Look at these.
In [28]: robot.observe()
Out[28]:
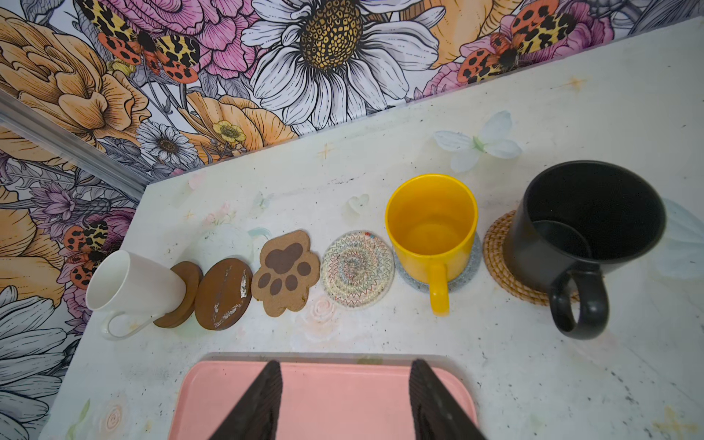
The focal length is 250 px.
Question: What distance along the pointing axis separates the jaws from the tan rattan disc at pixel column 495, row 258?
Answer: ~6.9 in.

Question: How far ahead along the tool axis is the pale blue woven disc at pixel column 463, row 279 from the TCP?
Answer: ~6.6 in.

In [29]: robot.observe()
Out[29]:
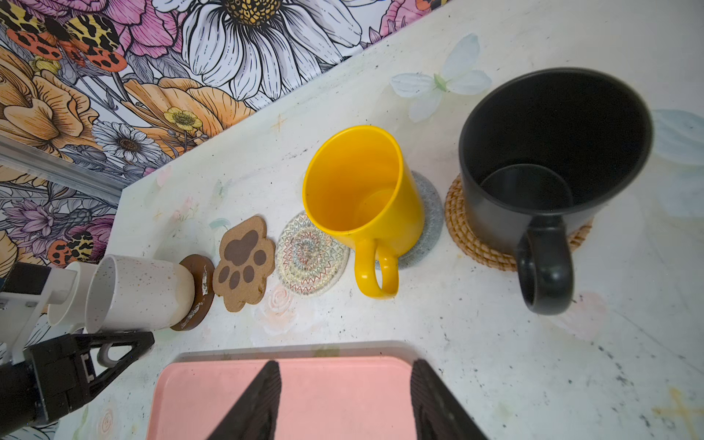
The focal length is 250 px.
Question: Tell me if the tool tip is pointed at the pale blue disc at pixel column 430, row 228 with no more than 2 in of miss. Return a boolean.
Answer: False

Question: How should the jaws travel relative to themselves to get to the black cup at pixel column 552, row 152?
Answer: Right by 6.1 in, up by 2.2 in, forward by 4.9 in.

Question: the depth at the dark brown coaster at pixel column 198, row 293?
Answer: ~14.3 in.

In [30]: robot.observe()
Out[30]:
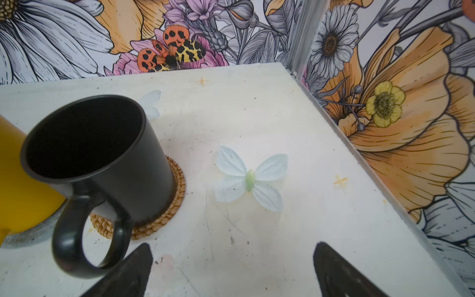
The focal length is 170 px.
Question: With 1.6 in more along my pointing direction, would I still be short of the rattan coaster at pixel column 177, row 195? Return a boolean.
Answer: True

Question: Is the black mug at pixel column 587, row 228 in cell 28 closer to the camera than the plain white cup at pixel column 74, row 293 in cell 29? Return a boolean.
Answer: True

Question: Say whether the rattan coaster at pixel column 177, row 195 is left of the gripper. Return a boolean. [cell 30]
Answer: True

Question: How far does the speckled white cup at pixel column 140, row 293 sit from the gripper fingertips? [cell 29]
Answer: ~12.4 in.

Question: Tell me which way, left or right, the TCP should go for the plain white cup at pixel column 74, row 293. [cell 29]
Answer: Left.

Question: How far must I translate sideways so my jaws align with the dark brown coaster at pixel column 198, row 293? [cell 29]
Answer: Left by 8.3 in.

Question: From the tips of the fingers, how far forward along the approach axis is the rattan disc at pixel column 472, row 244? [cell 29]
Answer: ~5.1 in.

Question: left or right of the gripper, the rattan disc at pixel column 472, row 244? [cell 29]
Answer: Right.

